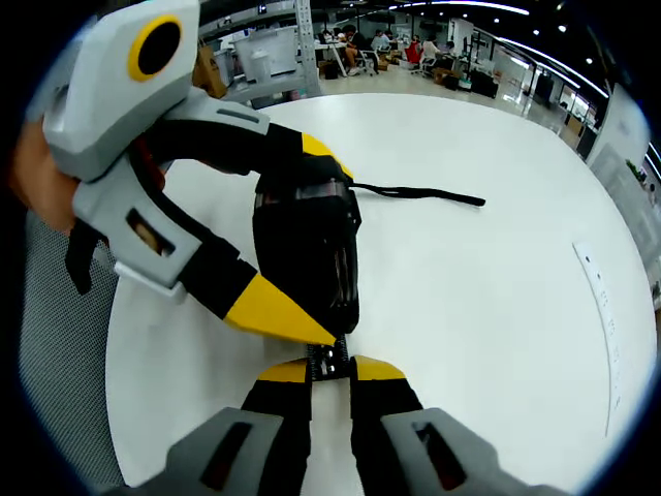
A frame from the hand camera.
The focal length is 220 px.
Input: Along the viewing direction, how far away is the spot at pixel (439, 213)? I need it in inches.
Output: 7.2 inches
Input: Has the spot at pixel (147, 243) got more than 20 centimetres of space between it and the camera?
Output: no
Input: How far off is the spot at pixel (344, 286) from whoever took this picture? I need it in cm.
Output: 9.8 centimetres
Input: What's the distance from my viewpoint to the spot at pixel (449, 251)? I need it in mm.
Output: 159 millimetres
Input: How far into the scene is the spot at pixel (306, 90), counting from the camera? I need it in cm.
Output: 70.4 centimetres
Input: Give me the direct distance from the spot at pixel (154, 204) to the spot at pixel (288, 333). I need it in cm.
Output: 7.8 centimetres
